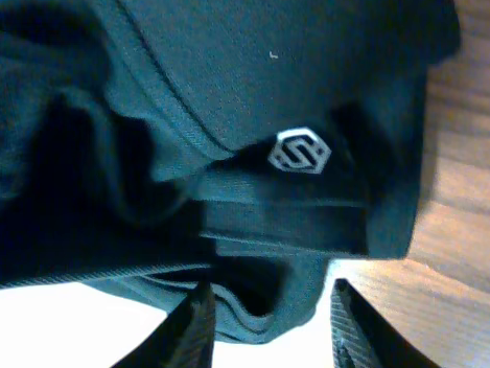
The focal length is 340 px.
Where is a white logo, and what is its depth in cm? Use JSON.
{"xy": [300, 154], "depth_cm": 10.2}
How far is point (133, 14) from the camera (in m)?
0.068
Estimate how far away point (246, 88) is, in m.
0.073
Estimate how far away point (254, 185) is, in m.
0.101
